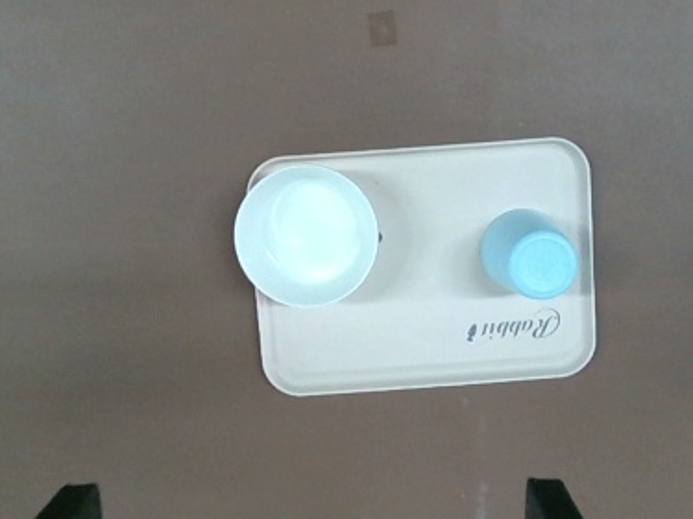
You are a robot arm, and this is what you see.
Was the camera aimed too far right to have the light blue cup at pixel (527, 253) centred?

no

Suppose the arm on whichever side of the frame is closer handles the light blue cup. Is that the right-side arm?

yes

